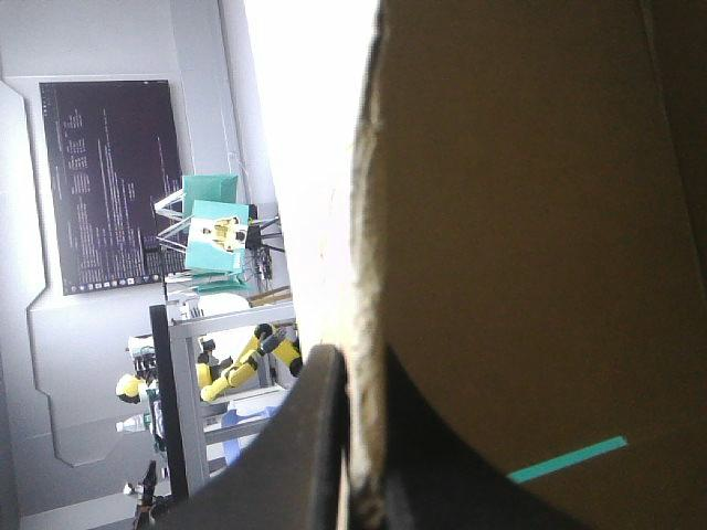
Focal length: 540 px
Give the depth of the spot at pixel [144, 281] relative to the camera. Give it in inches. 195.9 inches
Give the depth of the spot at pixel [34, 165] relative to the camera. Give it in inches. 188.9 inches
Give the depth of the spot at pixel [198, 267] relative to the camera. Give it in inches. 126.9 inches
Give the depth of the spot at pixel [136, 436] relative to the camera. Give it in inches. 190.0 inches
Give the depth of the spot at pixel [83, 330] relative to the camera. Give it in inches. 189.3 inches
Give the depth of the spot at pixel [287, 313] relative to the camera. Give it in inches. 73.4 inches
